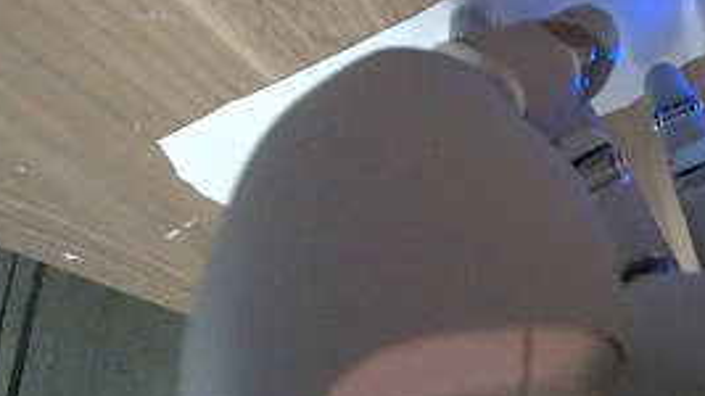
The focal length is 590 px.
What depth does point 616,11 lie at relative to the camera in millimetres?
157

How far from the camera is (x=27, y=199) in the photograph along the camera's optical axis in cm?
20.4

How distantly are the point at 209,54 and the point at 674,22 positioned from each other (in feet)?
0.43

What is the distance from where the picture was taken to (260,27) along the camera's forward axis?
6.27 inches

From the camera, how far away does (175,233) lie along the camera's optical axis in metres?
0.23

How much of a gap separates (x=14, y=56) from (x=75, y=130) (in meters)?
0.03

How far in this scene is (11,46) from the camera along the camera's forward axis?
0.16 metres

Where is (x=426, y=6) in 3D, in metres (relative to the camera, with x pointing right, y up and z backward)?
(0.020, 0.047, -0.155)

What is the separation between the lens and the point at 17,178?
197 mm

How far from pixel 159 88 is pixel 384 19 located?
60 mm

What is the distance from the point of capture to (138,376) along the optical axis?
1.01 meters

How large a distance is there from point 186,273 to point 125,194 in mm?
47

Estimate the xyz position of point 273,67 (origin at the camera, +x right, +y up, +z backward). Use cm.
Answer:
(-1.9, 3.3, -17.0)

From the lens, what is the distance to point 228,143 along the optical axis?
0.19m

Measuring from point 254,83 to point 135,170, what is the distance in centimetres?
4.6

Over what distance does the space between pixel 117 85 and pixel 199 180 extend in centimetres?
4.1

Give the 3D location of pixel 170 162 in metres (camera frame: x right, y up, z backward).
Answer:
(-0.049, 0.011, -0.197)

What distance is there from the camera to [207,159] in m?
0.20
